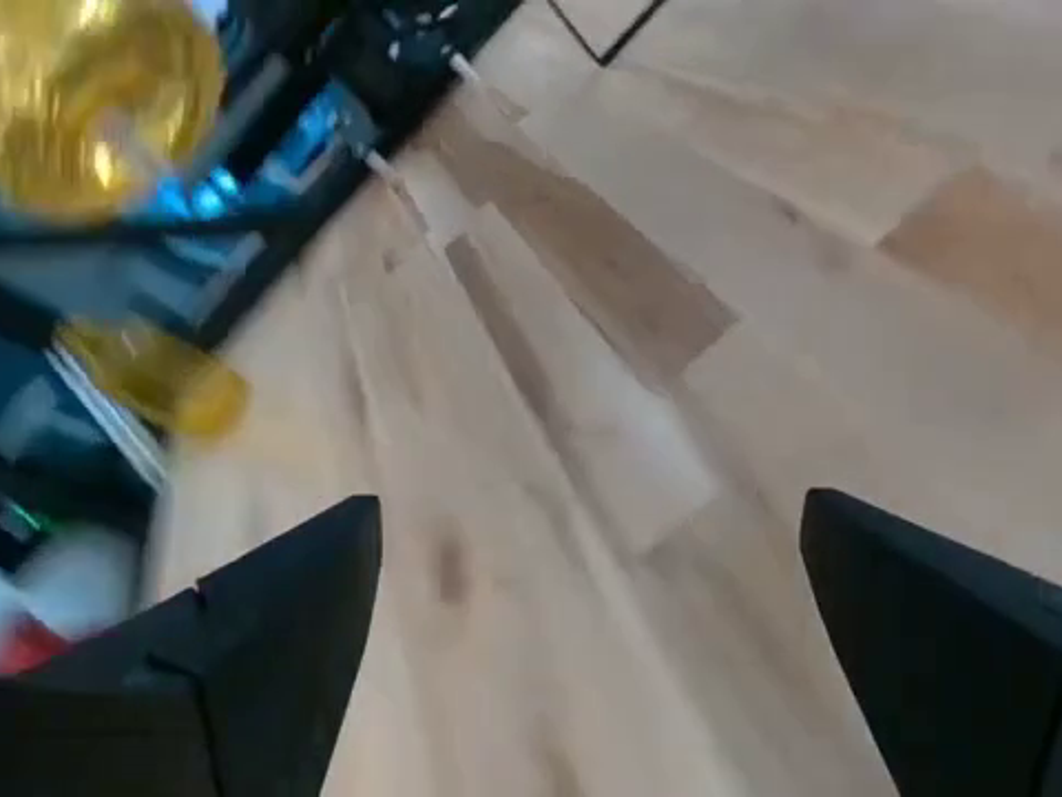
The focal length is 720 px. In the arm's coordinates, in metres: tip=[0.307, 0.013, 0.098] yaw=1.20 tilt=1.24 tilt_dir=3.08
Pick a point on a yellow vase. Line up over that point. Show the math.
Yellow vase: pixel (40, 74)
Going straight down, the gripper lands at: (875, 714)
Gap right in the image ≈ -0.068 m
Gap up in the image ≈ 0.097 m
Image right, in the arm's axes = (cos(yaw), sin(yaw)) = (cos(1.20), sin(1.20)) = (0.362, 0.932)
Image up, in the arm's axes = (-sin(yaw), cos(yaw)) = (-0.932, 0.362)
Move = gap right × image right + gap up × image up = -0.068 × (0.362, 0.932) + 0.097 × (-0.932, 0.362) = (-0.115, -0.028) m
New position = tip + move = (0.307, 0.013) + (-0.115, -0.028) = (0.192, -0.015) m
Distance to move = √((-0.115)² + (-0.028)²) = 0.118 m
Already lined up (within 0.02 m)? 0.118 ≥ 0.02, so no
